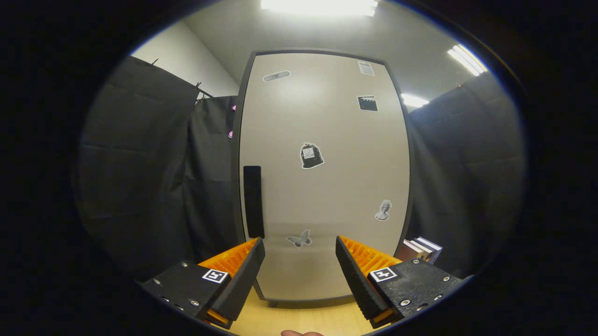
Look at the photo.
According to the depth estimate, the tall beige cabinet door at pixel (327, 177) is 267 millimetres from the camera.
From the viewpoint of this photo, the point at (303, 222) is 265 millimetres away.
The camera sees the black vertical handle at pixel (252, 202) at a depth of 247 millimetres.
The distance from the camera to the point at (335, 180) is 268 millimetres.
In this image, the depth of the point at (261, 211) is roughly 248 millimetres.
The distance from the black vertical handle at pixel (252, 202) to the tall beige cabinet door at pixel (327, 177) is 138 millimetres.
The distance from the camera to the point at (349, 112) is 269 millimetres.
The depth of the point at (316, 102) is 268 millimetres.
